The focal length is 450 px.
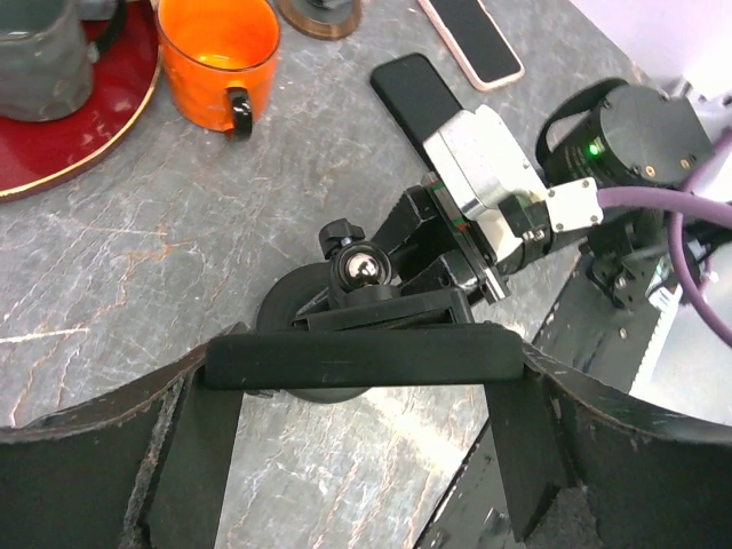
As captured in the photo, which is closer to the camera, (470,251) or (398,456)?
(470,251)

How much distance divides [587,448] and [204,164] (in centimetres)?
37.4

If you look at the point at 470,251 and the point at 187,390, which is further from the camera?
the point at 470,251

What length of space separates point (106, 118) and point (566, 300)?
0.45m

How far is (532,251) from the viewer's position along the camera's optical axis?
0.901 feet

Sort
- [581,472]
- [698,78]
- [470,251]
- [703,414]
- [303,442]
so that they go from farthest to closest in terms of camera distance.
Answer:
1. [698,78]
2. [703,414]
3. [303,442]
4. [470,251]
5. [581,472]

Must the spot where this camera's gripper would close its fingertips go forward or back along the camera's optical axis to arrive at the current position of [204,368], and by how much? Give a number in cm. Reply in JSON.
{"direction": "back", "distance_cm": 4.6}

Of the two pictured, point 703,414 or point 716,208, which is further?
point 703,414

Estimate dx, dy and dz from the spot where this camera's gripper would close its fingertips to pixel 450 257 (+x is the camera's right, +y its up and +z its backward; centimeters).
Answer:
(4.1, 2.8, -7.8)

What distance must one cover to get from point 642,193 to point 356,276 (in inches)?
4.61

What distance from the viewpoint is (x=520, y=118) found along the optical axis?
51.7 centimetres

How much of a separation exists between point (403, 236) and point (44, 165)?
28.2 centimetres

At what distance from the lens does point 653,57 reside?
0.64 metres

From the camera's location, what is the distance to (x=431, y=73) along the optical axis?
0.48 meters

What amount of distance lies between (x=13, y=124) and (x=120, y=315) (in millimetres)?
167

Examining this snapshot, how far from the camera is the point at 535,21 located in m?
0.58

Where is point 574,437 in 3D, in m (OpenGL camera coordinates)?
(0.036, -0.028, -0.078)

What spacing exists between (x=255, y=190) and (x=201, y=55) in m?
0.13

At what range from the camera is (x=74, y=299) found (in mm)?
318

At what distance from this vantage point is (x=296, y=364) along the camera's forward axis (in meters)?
0.10

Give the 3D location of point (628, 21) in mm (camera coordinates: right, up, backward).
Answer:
(361, 359, -625)

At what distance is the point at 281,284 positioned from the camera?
1.185 ft

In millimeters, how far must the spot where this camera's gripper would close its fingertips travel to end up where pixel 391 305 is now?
35

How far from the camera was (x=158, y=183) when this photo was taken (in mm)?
361

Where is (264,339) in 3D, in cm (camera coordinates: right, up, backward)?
(-2.5, -1.5, -10.5)

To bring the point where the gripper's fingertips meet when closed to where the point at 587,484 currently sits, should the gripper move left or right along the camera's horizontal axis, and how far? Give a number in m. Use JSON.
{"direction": "right", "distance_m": 0.037}

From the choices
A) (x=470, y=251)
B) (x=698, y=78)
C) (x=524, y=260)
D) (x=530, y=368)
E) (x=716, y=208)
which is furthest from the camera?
(x=698, y=78)
